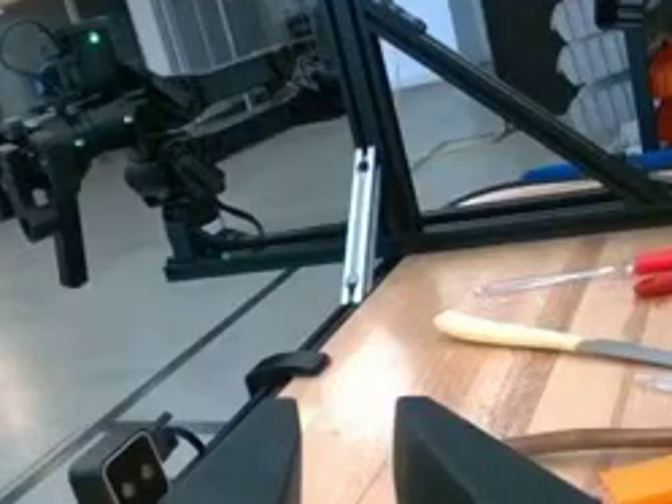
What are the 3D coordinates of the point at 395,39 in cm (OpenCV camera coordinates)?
(4.8, -18.0, 74.9)

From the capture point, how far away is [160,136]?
0.86 m

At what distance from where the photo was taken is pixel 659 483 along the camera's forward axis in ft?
1.30

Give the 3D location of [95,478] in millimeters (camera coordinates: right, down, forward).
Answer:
(-127, 119, 445)

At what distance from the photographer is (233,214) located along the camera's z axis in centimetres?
95.6

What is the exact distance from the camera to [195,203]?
0.90 metres

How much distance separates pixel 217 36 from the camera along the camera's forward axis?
5.51 m

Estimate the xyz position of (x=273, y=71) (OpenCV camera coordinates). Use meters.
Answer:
(-0.063, -0.178, 0.864)

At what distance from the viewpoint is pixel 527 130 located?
2.445 ft

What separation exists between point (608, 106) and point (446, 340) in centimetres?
246.3

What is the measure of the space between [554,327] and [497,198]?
1.010 ft

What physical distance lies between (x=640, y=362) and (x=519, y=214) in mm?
295

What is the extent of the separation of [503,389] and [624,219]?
0.27m

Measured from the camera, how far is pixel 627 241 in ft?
2.33

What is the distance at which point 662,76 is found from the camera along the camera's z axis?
8.704ft

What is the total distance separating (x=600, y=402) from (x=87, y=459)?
280 mm

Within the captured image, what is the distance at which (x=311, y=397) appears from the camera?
1.908 ft
